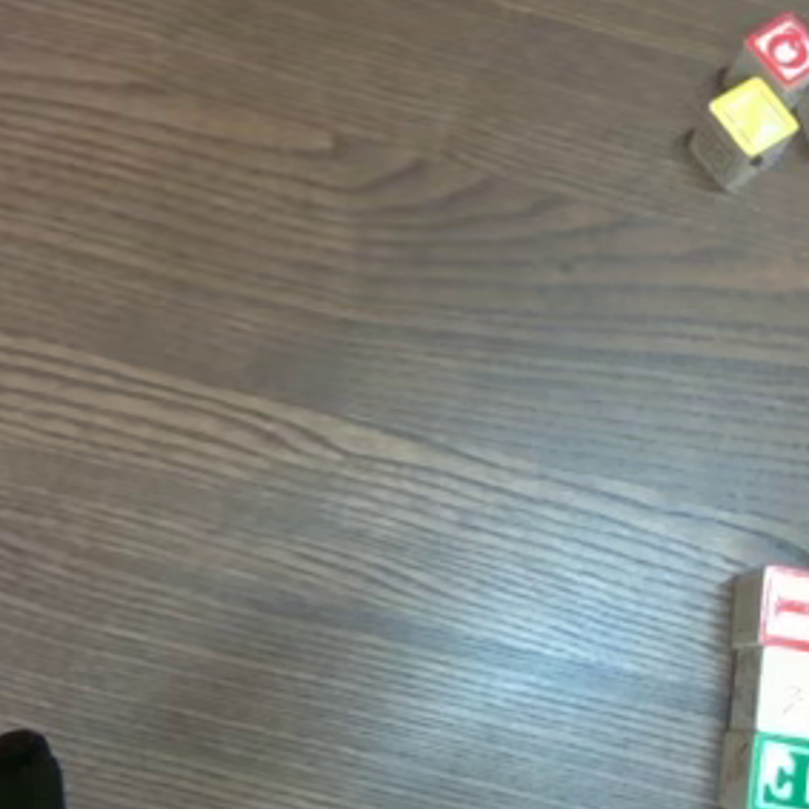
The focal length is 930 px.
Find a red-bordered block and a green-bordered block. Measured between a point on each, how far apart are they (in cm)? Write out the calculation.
Red-bordered block: at (790, 598), depth ≈ 34.4 cm
Green-bordered block: at (776, 767), depth ≈ 32.8 cm
Difference across the image ≈ 5.8 cm
Depth difference = 34.4 - 32.8 = 1.6 cm
Distance = √(difference across the image² + depth difference²) = √(5.8² + 1.6²) = 6.0 cm
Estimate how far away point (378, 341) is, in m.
0.376
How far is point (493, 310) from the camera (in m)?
0.387
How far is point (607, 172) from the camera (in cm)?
41.2
